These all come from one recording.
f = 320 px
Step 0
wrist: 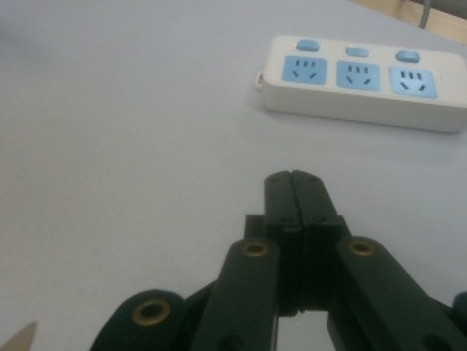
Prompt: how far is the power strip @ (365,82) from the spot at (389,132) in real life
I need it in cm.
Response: Estimated: 4.5 centimetres.

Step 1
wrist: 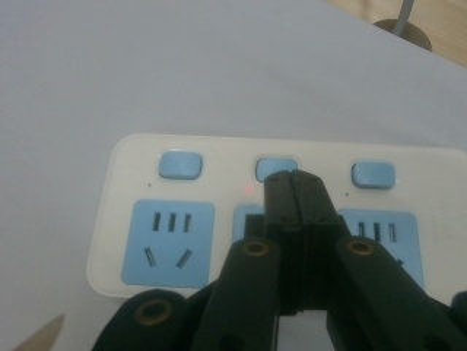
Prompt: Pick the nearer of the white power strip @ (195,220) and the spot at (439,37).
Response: The white power strip @ (195,220) is in front.

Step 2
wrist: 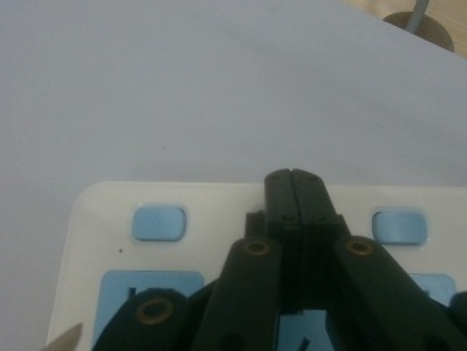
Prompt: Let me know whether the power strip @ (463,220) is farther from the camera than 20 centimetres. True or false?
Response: False

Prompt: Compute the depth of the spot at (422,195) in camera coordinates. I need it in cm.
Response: I'd say 10.8 centimetres.

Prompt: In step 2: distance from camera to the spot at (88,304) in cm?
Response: Roughly 10.6 centimetres from the viewpoint.

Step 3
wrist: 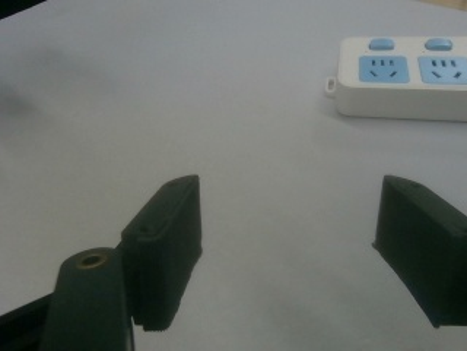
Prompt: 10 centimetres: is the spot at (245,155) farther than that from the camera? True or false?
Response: True

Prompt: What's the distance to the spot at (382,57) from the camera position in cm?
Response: That's 22.9 centimetres.

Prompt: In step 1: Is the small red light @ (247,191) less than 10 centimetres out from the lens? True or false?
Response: False

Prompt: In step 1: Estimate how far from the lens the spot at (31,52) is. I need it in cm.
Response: Estimated at 20.5 centimetres.

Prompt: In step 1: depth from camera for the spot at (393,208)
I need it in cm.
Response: Depth: 12.7 centimetres.

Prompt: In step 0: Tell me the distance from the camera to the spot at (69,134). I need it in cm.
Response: The camera is 25.9 centimetres from the spot at (69,134).

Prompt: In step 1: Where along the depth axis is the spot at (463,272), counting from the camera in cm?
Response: Roughly 11.7 centimetres.

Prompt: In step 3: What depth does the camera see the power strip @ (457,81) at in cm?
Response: Its depth is about 20.0 centimetres.

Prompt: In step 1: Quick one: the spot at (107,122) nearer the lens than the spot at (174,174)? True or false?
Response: False

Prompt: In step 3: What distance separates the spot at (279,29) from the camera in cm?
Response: 33.7 centimetres or so.

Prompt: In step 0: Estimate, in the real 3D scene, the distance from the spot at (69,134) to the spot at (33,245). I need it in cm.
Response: Estimated: 9.2 centimetres.

